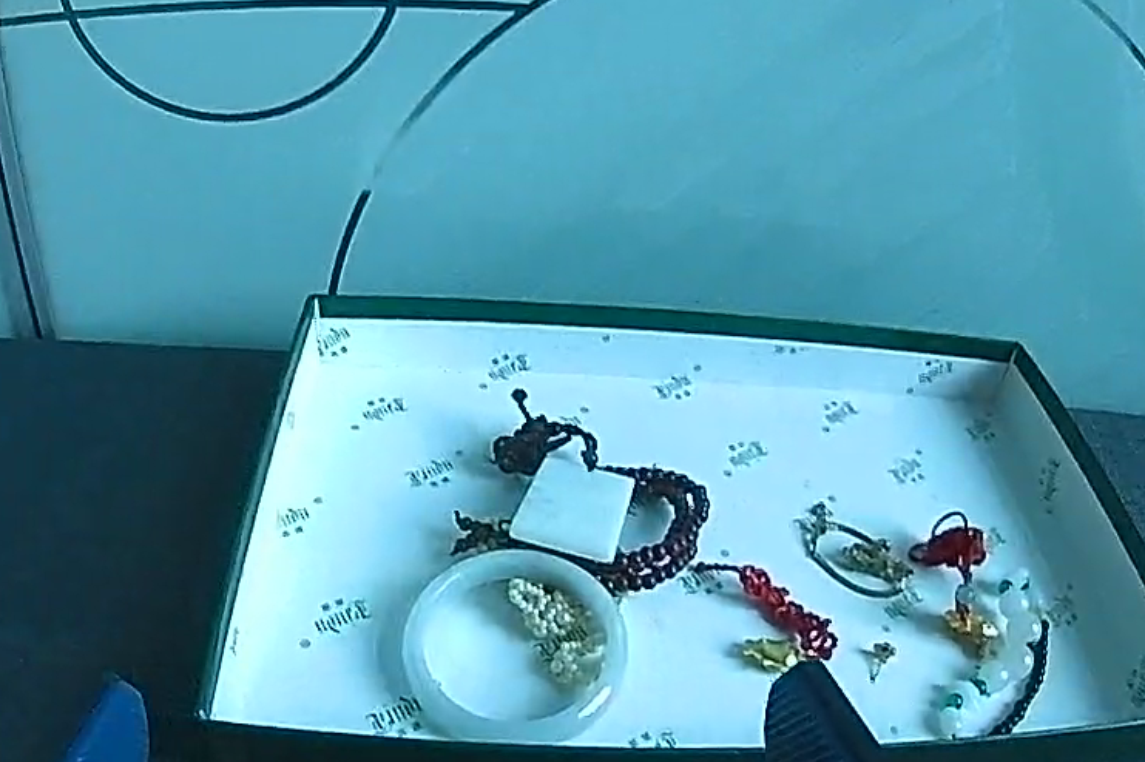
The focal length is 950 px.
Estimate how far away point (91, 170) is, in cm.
40.8
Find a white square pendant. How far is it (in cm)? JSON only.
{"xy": [571, 517], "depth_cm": 31.4}
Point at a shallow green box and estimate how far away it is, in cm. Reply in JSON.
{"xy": [1070, 495], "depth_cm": 34.1}
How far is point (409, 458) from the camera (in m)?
0.367
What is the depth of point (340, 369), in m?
0.406
